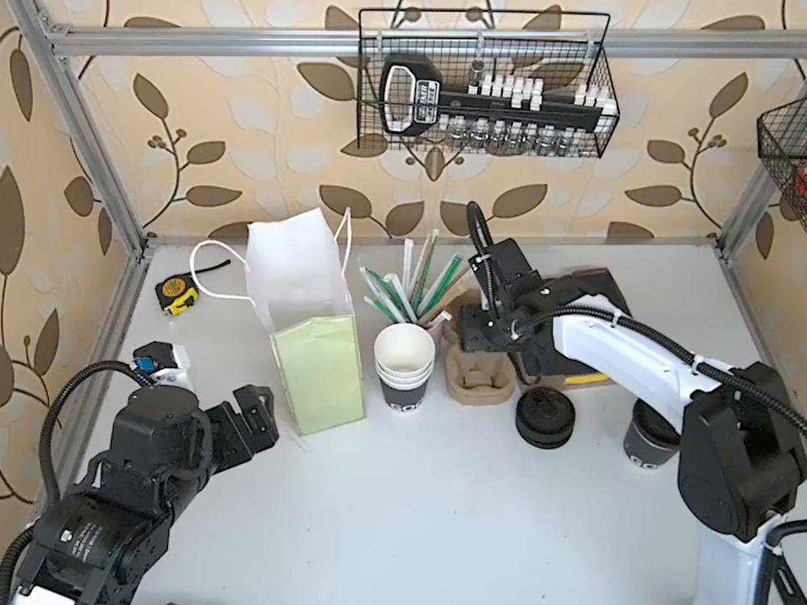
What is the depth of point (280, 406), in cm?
88.8
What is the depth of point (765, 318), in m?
1.171
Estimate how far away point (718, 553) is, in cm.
57.3
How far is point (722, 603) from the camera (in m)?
0.606
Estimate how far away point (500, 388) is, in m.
0.945
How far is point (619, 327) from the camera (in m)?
0.614
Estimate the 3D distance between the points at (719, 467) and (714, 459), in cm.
0.9
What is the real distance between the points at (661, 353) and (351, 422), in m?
0.533
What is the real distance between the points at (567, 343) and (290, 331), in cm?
33.5
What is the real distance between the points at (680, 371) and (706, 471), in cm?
8.6
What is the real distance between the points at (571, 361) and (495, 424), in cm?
33.3
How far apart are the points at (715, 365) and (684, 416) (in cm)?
6.9
